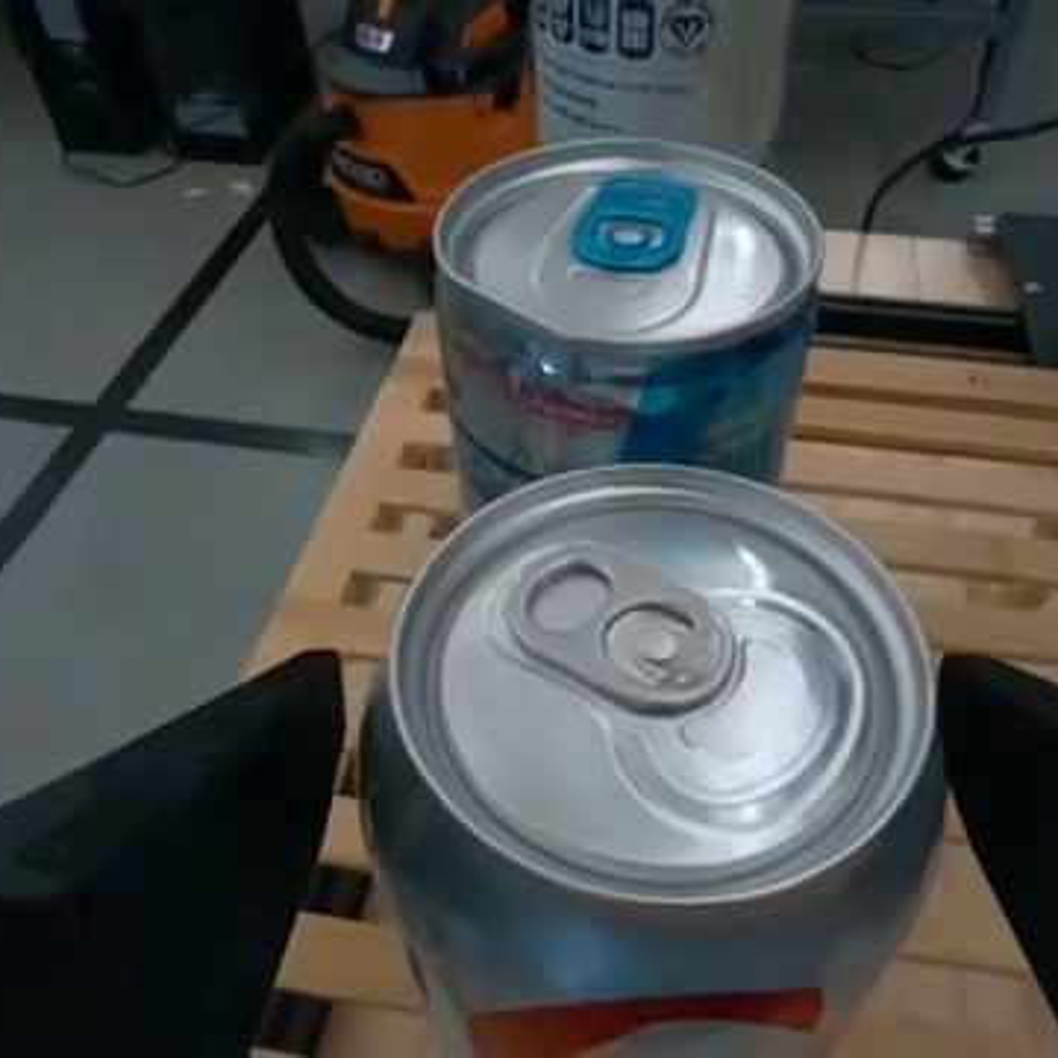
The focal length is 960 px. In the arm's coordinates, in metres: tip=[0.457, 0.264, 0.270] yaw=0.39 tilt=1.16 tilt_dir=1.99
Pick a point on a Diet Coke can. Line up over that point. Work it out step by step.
Diet Coke can: at (656, 662)
Going straight down, the gripper lands at: (661, 703)
Gap right in the image ≈ -0.001 m
Gap up in the image ≈ -0.008 m, ignoring height (the point only appears above the landing spot because of the viewpoint)
Image right, in the arm's axes = (cos(yaw), sin(yaw)) = (cos(0.39), sin(0.39)) = (0.925, 0.380)
Image up, in the arm's axes = (-sin(yaw), cos(yaw)) = (-0.380, 0.925)
Move = gap right × image right + gap up × image up = -0.001 × (0.925, 0.380) + (-0.008) × (-0.380, 0.925) = (0.002, -0.008) m
Goal = tip + move = (0.457, 0.264) + (0.002, -0.008) = (0.459, 0.256) m
Distance to move = √(0.002² + (-0.008)²) = 0.008 m
Lined up already (within 0.02 m)? 0.008 < 0.02, so yes
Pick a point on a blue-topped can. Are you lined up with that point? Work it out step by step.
Blue-topped can: at (624, 251)
Going straight down, the gripper lands at: (661, 703)
Gap right in the image ≈ -0.002 m
Gap up in the image ≈ 0.048 m
Image right, in the arm's axes = (cos(yaw), sin(yaw)) = (cos(0.39), sin(0.39)) = (0.925, 0.380)
Image up, in the arm's axes = (-sin(yaw), cos(yaw)) = (-0.380, 0.925)
Move = gap right × image right + gap up × image up = -0.002 × (0.925, 0.380) + 0.048 × (-0.380, 0.925) = (-0.020, 0.044) m
Goal = tip + move = (0.457, 0.264) + (-0.020, 0.044) = (0.437, 0.308) m
Distance to move = √((-0.020)² + 0.044²) = 0.048 m
Lined up (within 0.02 m)? 0.048 ≥ 0.02, so no
